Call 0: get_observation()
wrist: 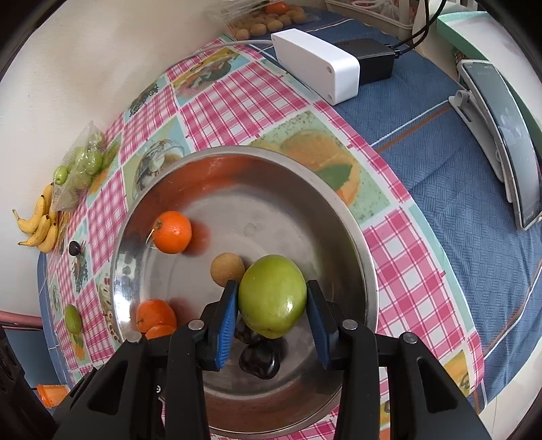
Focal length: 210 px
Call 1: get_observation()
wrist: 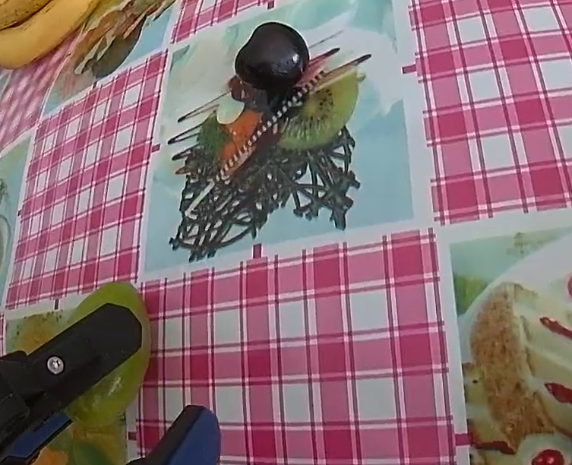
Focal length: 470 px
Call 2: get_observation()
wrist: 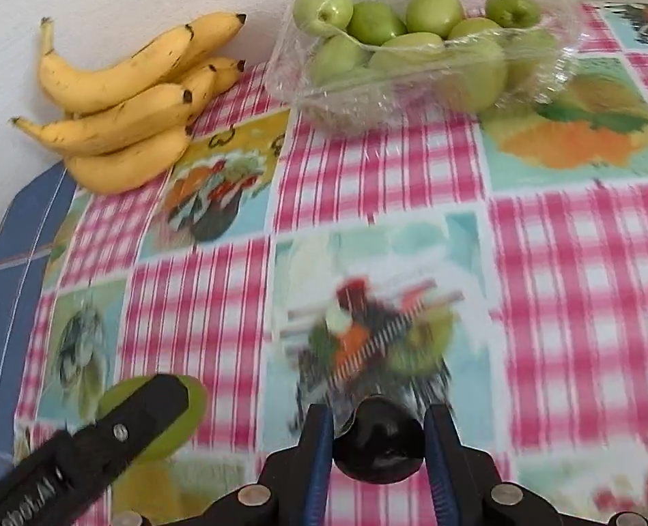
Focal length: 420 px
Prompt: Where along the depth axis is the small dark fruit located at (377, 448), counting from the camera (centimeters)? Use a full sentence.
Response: From where the picture was taken, the small dark fruit located at (377, 448) is about 11 centimeters away.

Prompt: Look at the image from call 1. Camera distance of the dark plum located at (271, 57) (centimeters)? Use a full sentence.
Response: From where the picture was taken, the dark plum located at (271, 57) is about 17 centimeters away.

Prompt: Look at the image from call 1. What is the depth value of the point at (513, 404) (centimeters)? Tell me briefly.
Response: The point at (513, 404) is at a depth of 11 centimeters.

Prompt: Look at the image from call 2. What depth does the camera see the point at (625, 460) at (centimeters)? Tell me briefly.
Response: The point at (625, 460) is at a depth of 13 centimeters.

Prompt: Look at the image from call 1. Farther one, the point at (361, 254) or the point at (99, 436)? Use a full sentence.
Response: Seen from the camera, of the point at (361, 254) and the point at (99, 436) the further one is the point at (99, 436).

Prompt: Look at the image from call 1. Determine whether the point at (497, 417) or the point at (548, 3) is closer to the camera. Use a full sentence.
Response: Depth-wise, of the point at (497, 417) and the point at (548, 3), the nearer is the point at (497, 417).

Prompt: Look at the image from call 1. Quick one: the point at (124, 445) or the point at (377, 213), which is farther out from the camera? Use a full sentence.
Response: Between the point at (377, 213) and the point at (124, 445), the object deeper in the scene is the point at (124, 445).

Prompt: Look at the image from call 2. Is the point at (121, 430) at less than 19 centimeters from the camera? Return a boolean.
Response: True

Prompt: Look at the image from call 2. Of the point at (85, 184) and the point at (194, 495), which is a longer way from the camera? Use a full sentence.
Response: Measured from the camera, the farther of the point at (85, 184) and the point at (194, 495) is the point at (85, 184).

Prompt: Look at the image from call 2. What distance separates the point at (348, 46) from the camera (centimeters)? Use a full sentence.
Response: The point at (348, 46) has a depth from the camera of 27 centimeters.

